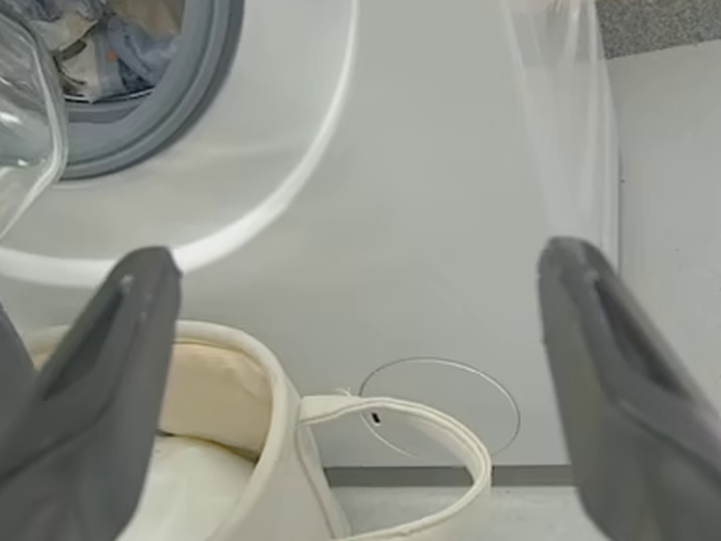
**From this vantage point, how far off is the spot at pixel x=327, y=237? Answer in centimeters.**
Approx. 57.2 centimeters

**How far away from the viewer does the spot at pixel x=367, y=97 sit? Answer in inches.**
Approx. 19.6 inches

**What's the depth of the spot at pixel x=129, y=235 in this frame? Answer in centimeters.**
Approx. 64.1 centimeters

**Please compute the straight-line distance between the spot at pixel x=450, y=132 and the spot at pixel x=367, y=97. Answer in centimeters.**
Approx. 5.0 centimeters

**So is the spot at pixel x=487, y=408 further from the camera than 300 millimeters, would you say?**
Yes

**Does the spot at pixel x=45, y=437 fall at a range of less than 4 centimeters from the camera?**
No

